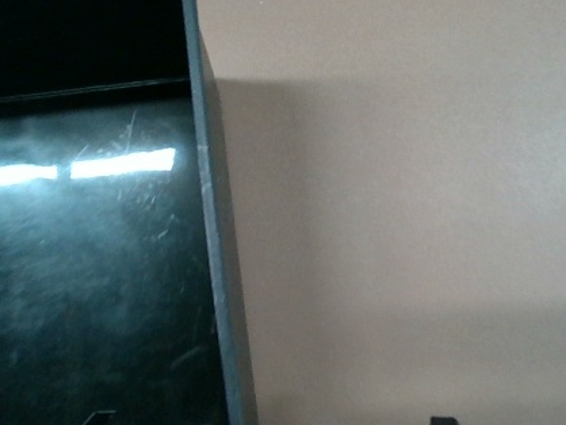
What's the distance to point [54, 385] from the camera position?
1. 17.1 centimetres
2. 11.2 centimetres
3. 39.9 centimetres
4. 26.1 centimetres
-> 4
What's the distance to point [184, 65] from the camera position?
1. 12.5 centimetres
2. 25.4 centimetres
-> 2
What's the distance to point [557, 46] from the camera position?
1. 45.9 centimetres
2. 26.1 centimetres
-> 2
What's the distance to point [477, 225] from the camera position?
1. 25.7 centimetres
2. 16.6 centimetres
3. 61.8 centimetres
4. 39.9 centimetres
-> 1
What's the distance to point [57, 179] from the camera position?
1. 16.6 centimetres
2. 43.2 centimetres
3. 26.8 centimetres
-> 3
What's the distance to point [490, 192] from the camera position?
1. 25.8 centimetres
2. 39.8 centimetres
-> 1
